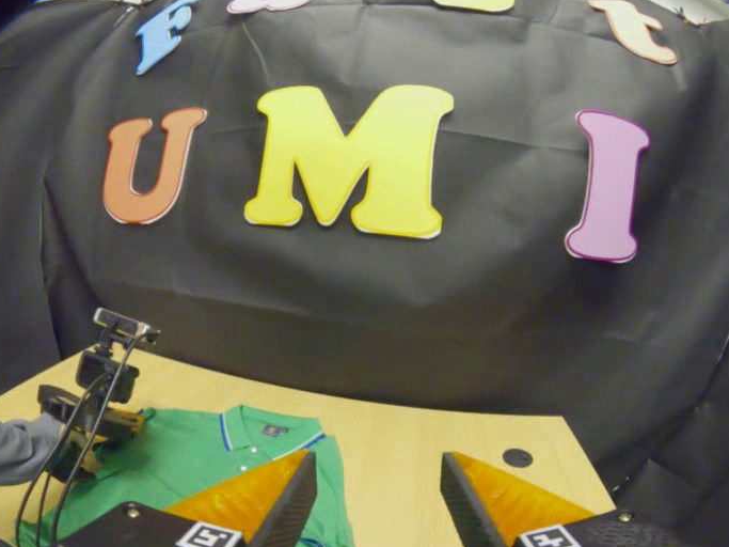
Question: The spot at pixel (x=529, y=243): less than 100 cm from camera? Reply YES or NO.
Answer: YES.

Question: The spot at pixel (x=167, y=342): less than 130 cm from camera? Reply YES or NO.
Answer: YES.

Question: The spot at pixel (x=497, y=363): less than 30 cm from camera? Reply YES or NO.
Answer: NO.

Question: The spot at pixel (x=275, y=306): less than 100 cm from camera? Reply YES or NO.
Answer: YES.

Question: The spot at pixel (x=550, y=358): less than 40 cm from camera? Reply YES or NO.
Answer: NO.

